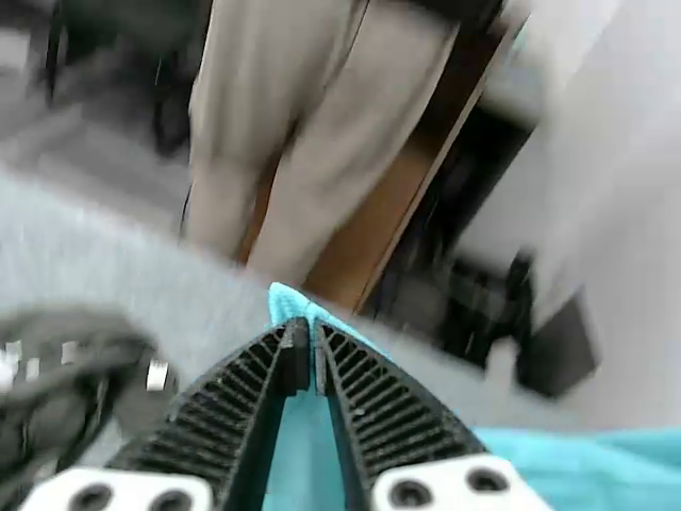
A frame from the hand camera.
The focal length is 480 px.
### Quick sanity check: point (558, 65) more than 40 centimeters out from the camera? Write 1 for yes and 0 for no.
1

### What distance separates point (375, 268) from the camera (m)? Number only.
1.120

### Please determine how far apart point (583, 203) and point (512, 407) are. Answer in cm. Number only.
72.1

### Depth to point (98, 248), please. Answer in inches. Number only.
21.6

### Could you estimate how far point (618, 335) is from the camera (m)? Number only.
0.966

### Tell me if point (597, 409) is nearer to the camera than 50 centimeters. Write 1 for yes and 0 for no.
0

